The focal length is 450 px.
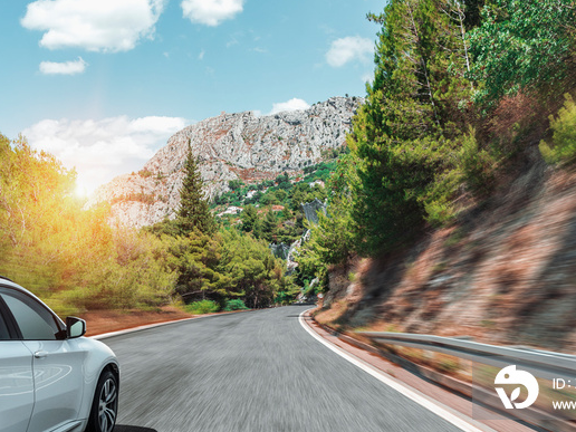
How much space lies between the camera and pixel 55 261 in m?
18.6

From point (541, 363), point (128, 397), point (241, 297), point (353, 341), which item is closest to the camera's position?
point (541, 363)

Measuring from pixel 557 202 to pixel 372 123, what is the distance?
11333 millimetres

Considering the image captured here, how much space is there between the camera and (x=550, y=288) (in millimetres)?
8899

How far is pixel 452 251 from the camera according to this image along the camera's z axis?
15759 mm

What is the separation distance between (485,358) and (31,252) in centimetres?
1770

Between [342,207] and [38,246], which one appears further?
[342,207]

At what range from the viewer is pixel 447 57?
62.3ft

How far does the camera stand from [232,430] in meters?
4.42

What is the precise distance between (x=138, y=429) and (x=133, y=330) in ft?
49.4

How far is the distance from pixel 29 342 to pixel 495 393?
512 cm

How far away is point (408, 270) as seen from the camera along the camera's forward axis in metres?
19.0

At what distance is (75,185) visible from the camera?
22463 millimetres

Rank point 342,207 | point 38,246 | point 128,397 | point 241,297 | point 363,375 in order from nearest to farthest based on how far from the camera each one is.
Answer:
point 128,397 < point 363,375 < point 38,246 < point 342,207 < point 241,297

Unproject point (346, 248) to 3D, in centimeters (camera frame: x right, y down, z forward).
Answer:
(434, 241, 3315)

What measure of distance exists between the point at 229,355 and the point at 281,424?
5.75 metres

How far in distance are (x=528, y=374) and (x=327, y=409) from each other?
224 centimetres

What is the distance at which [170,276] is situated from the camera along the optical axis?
34.5 meters

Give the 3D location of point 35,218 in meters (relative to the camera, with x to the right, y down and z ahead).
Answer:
(-10.90, 0.11, 19.66)

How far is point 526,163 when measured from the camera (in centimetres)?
1523

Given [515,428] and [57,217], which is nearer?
[515,428]

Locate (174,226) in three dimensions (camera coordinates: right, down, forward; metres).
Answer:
(-14.55, 1.33, 58.22)

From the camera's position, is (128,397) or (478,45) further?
(478,45)
